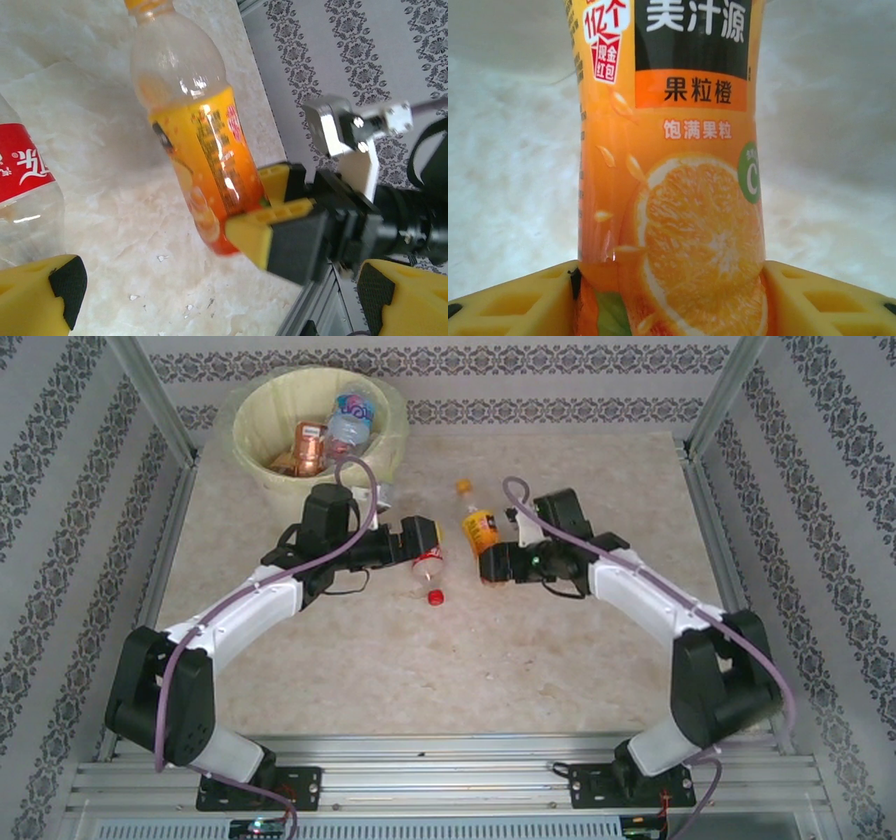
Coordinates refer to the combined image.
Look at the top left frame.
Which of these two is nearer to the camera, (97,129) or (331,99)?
(331,99)

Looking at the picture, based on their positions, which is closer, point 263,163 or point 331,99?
point 331,99

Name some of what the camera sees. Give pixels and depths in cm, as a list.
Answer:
- red-labelled bottle (21, 189): 17.2 cm

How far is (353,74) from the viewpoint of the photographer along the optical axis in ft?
2.035

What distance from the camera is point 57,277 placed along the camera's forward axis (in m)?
0.079

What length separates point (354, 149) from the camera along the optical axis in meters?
0.190

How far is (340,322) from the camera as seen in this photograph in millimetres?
682

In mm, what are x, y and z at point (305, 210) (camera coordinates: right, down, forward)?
(57, 27, 185)

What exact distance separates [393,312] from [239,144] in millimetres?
135

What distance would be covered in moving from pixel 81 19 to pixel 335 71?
54.4 centimetres

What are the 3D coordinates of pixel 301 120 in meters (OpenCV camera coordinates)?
(0.210, -0.127, 0.706)

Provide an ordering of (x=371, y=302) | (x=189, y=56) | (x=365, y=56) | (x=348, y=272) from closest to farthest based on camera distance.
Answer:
(x=371, y=302) → (x=189, y=56) → (x=348, y=272) → (x=365, y=56)

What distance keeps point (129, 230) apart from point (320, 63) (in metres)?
0.591

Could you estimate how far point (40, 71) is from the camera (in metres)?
0.259

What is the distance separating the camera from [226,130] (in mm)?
184

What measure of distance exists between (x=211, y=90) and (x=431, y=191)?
0.183m

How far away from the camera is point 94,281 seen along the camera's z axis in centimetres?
25.1

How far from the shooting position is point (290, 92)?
70.7 cm
